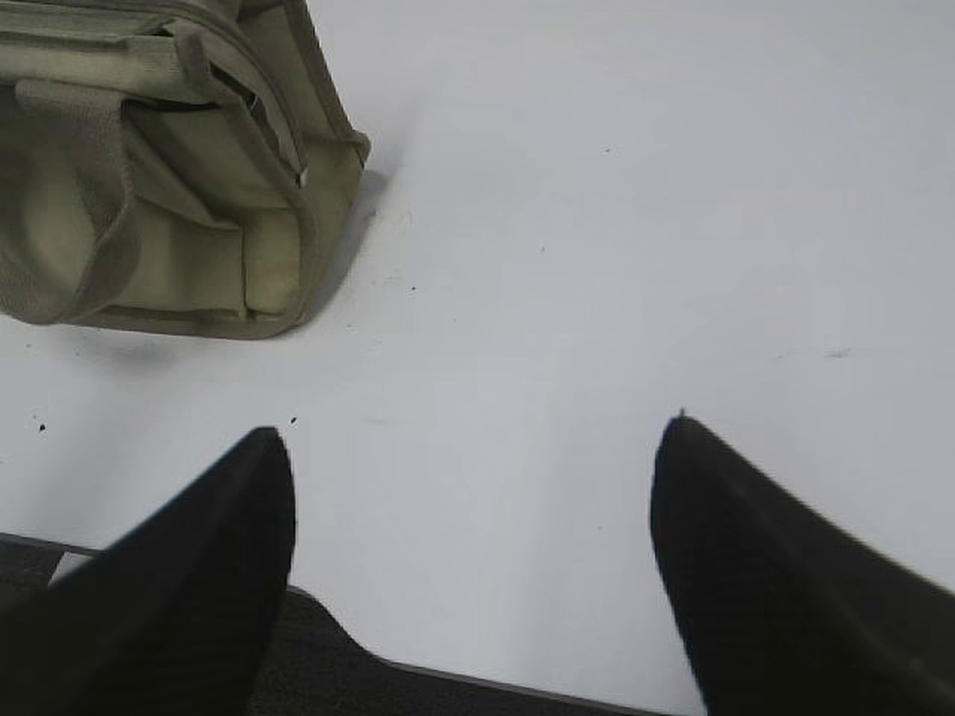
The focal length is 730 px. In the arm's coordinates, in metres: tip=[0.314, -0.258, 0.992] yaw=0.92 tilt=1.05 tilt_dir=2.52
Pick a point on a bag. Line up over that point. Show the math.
Bag: at (163, 166)
Going straight down, the gripper lands: below the picture
Error right in the picture ≈ -0.159 m
Error up in the picture ≈ 0.236 m
Picture right, in the arm's axes = (cos(yaw), sin(yaw)) = (cos(0.92), sin(0.92)) = (0.606, 0.796)
Picture up, in the arm's axes = (-sin(yaw), cos(yaw)) = (-0.796, 0.606)
Move = error right * picture right + error up * picture up = -0.159 * (0.606, 0.796) + 0.236 * (-0.796, 0.606) = (-0.284, 0.016) m
Target = tip + move = (0.314, -0.258) + (-0.284, 0.016) = (0.030, -0.242) m
Distance to move = sqrt((-0.284)^2 + 0.016^2) = 0.284 m
Lined up already (within 0.02 m)? 0.284 >= 0.02, so no
